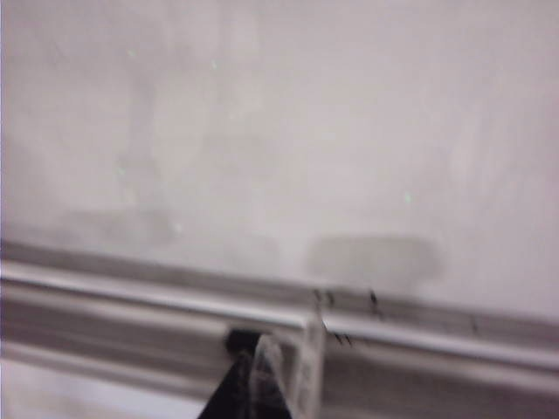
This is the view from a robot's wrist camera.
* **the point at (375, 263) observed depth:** 0.249 m
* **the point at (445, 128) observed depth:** 0.204 m
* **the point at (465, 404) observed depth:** 0.226 m
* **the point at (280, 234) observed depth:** 0.258 m
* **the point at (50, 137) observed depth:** 0.271 m
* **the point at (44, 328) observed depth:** 0.295 m
